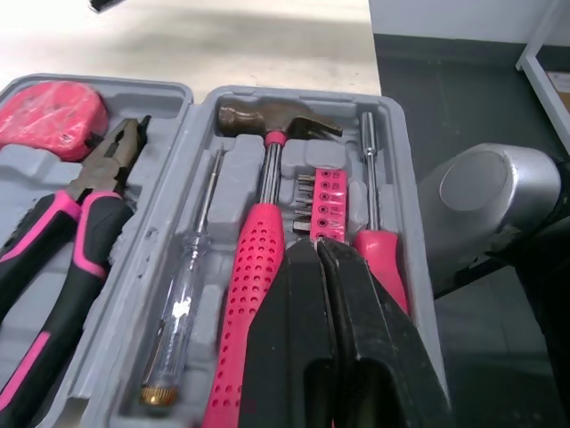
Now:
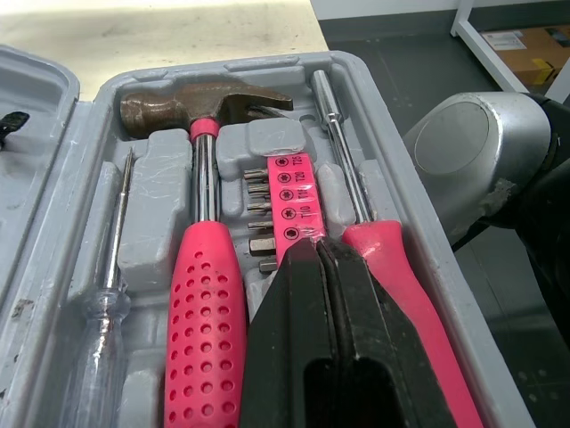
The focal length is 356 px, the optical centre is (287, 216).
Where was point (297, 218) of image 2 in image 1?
[328, 213]
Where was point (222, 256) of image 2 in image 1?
[274, 228]
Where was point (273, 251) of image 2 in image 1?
[308, 232]
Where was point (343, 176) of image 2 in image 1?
[366, 191]
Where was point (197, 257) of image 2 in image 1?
[258, 224]
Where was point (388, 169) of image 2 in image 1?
[398, 194]
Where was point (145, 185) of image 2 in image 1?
[230, 171]
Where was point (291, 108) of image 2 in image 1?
[340, 135]
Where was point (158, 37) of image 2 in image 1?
[248, 53]
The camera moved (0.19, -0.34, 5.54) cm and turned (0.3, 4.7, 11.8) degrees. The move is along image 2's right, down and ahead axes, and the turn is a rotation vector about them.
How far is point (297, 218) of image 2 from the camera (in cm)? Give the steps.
Match in image 1: (328, 213)
Lens distortion: small
Without the rotation = (328, 213) rotated by (-0.3, -4.7, -11.8) degrees = (298, 210)
Parallax in y = 210 - 218 = -8 px, too small to triangulate
Depth ≈ 11.4 cm
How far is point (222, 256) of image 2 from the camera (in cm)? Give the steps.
Match in image 1: (274, 228)
Lens distortion: small
Without the rotation = (274, 228) rotated by (-0.3, -4.7, -11.8) degrees = (248, 235)
Parallax in x = 248 - 222 = 26 px
Pixels from centre = 248 - 287 = -39 px
Depth = (focal length * move right - pixels from centre * move ahead) / parallax = (356 * 0.19 - (-39) * 5.54) / 26 = (67.64 - (-216.06)) / 26 = 283.7 / 26 = 10.9 cm
